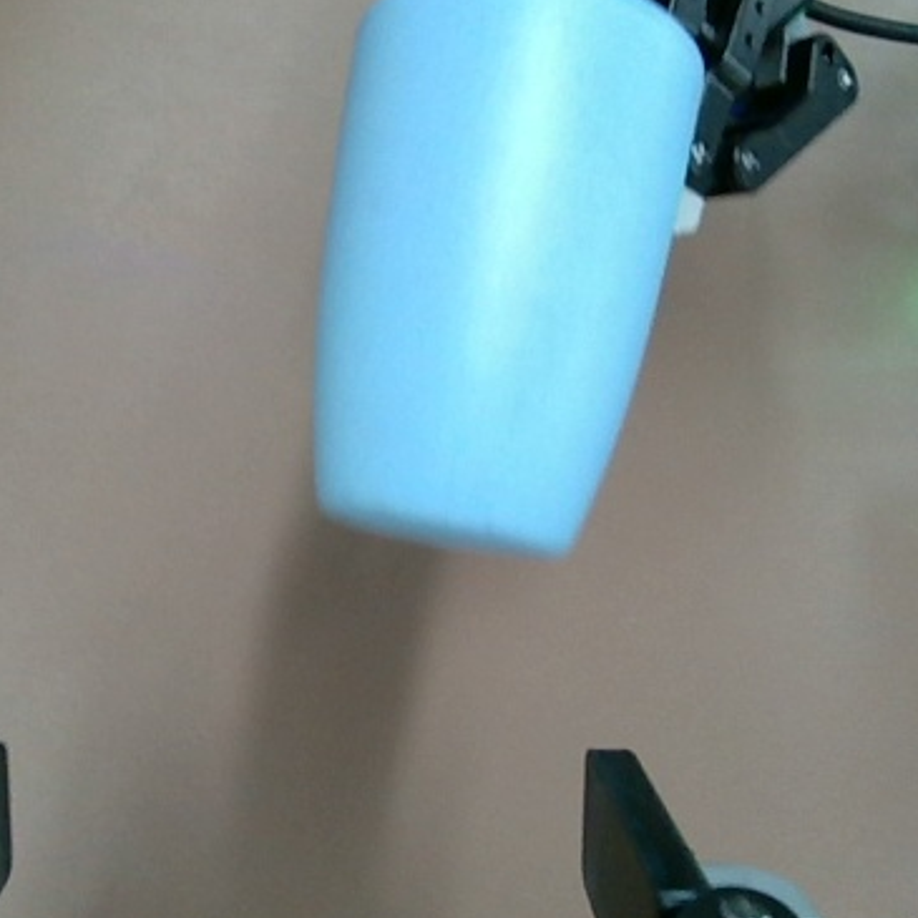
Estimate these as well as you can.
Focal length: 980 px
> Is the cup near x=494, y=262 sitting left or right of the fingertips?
Should be right.
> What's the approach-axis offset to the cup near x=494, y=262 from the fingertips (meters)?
0.016 m forward.
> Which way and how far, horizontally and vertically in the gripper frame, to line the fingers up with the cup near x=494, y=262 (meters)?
The gripper should go 0.034 m right and 0.085 m up.
